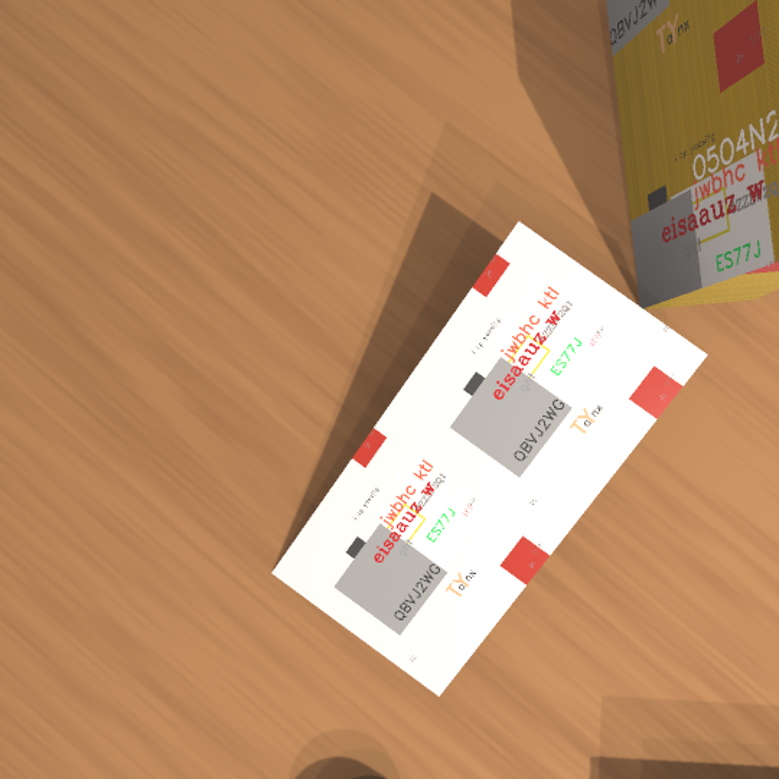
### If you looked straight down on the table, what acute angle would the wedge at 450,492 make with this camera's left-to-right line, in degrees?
54 deg

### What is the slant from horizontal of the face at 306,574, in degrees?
16 deg

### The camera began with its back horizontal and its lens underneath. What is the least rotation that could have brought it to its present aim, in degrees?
5 deg

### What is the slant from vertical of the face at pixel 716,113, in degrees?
16 deg

